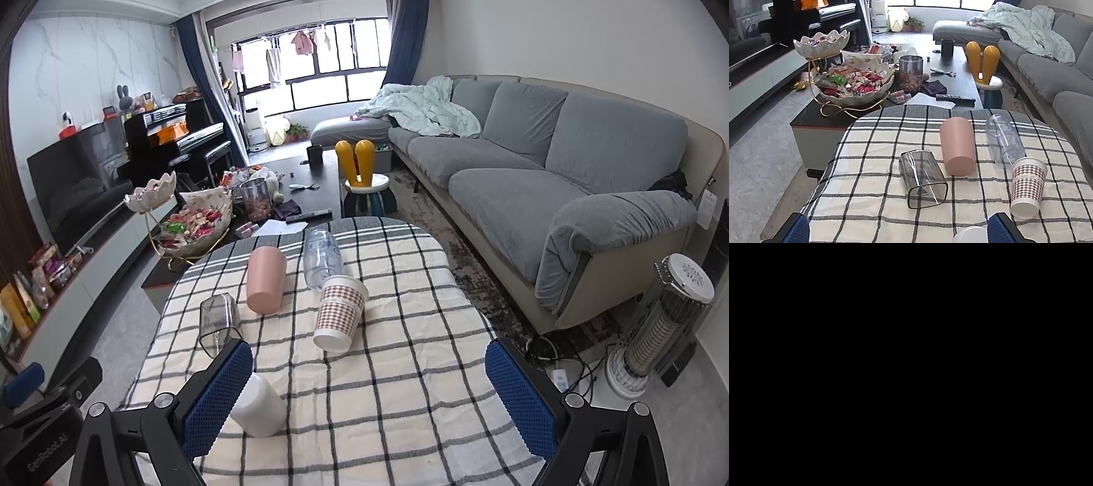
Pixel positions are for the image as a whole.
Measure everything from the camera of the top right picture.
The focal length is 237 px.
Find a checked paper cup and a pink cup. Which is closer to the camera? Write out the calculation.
Checked paper cup: pixel (1027, 187), depth ~ 34.6 cm
Pink cup: pixel (957, 146), depth ~ 43.2 cm
Compare the depths: 34.6 < 43.2
Closer: checked paper cup
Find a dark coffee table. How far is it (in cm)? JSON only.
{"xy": [962, 84], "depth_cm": 104.9}
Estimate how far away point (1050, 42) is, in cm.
165.4
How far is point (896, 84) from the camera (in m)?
0.99
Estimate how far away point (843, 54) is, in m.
0.89
